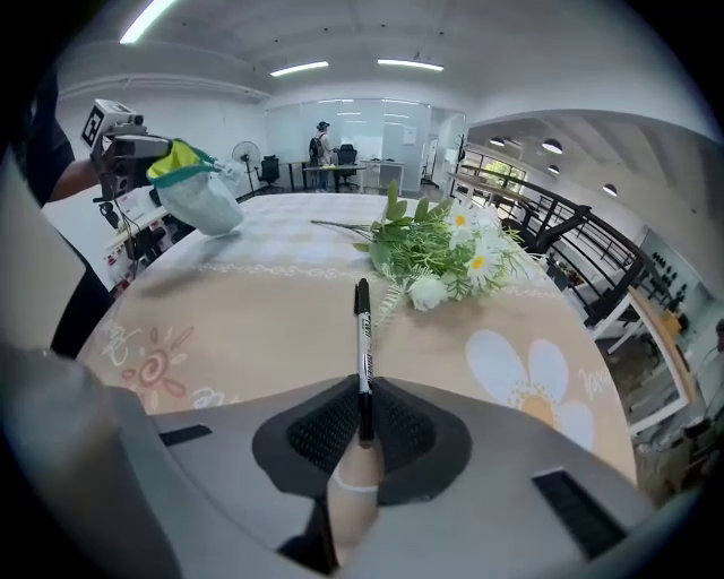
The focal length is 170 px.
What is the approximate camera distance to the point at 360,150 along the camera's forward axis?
3.73 meters

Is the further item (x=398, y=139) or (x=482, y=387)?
(x=398, y=139)

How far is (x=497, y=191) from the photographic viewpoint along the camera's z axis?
5.831 ft

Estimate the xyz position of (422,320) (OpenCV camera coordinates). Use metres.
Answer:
(0.056, 0.027, 0.162)

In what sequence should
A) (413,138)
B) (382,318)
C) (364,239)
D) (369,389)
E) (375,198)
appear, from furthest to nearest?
(413,138), (375,198), (364,239), (382,318), (369,389)

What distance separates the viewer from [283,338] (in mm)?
140

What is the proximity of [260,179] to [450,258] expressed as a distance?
19.113ft

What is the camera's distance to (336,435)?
79 millimetres

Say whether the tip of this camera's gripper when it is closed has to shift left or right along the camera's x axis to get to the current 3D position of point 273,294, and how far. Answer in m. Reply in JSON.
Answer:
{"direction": "left", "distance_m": 0.096}

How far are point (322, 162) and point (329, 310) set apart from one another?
195.18 inches

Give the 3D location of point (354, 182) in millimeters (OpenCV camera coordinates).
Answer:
(-284, -2940, 4065)

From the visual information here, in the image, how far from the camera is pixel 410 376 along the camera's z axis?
0.12 m

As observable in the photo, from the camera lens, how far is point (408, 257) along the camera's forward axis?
184mm

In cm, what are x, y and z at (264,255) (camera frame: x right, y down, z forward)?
(-15.5, -5.9, 23.6)

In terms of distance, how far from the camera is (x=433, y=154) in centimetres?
401.2

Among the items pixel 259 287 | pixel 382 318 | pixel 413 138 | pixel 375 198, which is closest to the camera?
pixel 382 318

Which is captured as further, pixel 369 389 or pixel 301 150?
pixel 301 150

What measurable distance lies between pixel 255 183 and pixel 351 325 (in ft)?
18.82

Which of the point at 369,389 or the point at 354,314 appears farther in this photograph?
the point at 354,314

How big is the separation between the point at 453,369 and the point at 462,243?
0.11 metres

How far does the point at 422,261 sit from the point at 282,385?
0.17 metres

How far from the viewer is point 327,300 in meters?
0.18

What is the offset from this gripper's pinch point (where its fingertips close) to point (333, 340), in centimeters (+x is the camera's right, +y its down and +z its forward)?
(-2.1, -1.2, 3.6)

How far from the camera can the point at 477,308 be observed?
0.18 meters

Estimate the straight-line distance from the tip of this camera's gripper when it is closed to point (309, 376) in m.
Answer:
0.04

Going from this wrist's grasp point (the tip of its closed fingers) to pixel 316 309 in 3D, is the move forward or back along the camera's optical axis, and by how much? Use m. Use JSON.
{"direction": "forward", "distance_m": 0.060}

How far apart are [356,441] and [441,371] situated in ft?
0.27
